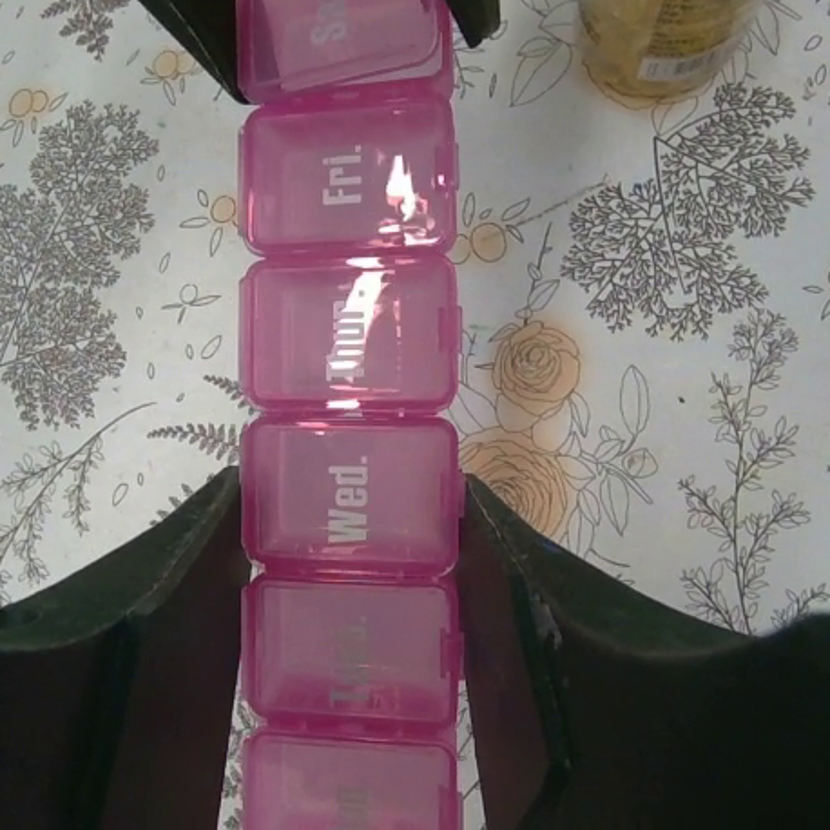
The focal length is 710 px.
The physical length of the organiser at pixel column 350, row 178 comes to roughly 1.6 in.
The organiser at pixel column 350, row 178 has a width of 1.1 in.
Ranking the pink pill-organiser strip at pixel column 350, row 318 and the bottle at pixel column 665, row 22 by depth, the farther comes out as the bottle.
